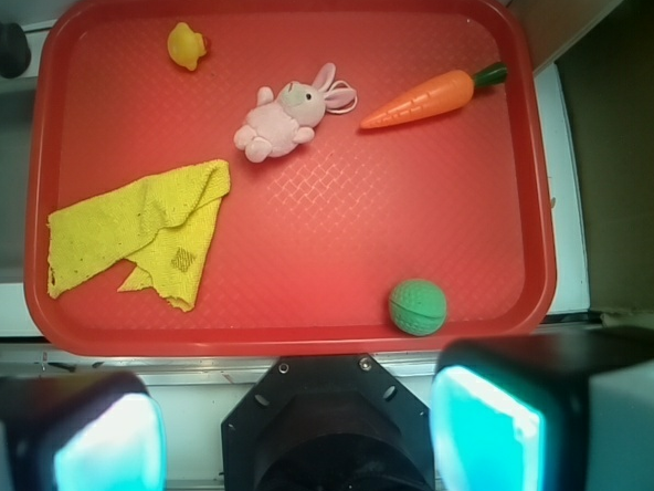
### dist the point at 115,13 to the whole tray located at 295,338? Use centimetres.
30.4

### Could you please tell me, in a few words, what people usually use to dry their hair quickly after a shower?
A hair dryer

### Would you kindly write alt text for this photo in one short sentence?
A toy bunny, a toy carrot, a small duck, a ball and a cloth lie on a tray.

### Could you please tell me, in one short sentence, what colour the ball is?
The ball is green.

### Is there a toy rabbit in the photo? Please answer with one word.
Yes

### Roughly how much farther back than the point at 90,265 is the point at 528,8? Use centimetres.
4.9

